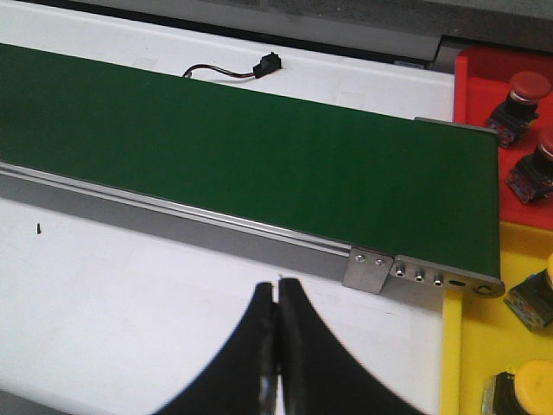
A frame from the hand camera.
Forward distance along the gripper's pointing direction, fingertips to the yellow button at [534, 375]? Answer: 116 mm
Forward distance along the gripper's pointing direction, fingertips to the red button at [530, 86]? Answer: 336 mm
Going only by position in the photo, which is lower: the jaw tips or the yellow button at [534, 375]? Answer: The yellow button at [534, 375]
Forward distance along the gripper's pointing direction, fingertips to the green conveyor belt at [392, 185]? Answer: 248 mm
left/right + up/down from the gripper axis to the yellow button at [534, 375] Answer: Right: 160 mm, then down: 128 mm
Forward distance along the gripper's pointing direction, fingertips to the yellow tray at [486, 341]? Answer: 195 mm
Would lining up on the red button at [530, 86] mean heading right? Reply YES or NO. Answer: YES
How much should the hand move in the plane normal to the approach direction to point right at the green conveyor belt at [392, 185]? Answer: Right: 97 mm, then down: 47 mm
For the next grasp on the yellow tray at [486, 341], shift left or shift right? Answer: Right
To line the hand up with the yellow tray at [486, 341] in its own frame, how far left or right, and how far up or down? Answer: Right: 172 mm, then down: 166 mm
